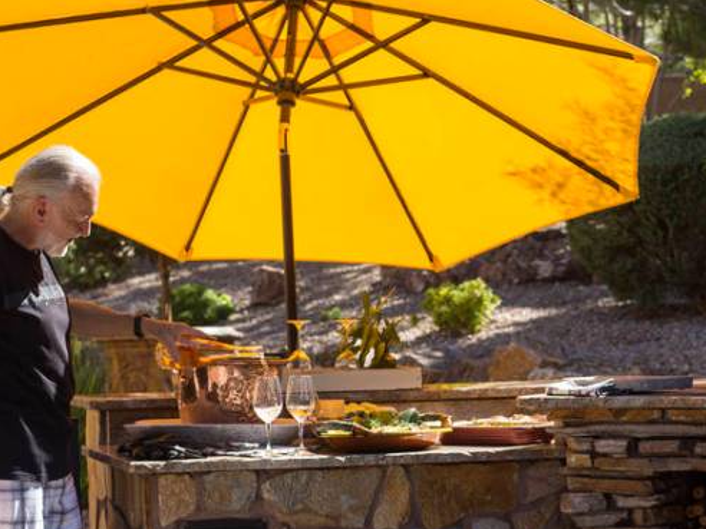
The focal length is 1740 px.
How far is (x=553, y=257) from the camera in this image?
53.2 feet

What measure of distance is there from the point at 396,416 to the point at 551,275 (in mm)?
10767

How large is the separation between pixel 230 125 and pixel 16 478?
228 centimetres

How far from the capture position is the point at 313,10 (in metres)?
6.33

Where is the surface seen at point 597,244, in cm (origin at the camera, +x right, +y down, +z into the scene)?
(193, -16, 1369)

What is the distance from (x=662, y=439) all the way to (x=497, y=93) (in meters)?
1.84

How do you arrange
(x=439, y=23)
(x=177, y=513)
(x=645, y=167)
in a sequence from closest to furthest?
(x=177, y=513) < (x=439, y=23) < (x=645, y=167)

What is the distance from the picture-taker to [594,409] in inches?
201

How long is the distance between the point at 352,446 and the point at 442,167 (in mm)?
1809

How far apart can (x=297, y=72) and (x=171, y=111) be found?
1.87 feet

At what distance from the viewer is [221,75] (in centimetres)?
657

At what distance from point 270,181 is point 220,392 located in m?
1.73

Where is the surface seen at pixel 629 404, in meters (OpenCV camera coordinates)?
(0.81, 0.41, 5.05)

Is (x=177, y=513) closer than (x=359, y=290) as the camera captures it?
Yes

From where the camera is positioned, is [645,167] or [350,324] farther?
[645,167]

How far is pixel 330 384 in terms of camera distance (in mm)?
6222

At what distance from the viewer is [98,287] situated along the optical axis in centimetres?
1948

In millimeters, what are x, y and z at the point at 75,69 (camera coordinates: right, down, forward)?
(-990, -695, 6339)

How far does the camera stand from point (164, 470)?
500 cm

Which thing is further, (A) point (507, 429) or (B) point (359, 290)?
(B) point (359, 290)

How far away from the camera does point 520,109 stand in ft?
21.1

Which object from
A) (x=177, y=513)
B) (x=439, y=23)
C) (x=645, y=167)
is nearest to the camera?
(x=177, y=513)

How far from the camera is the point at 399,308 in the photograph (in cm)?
1573
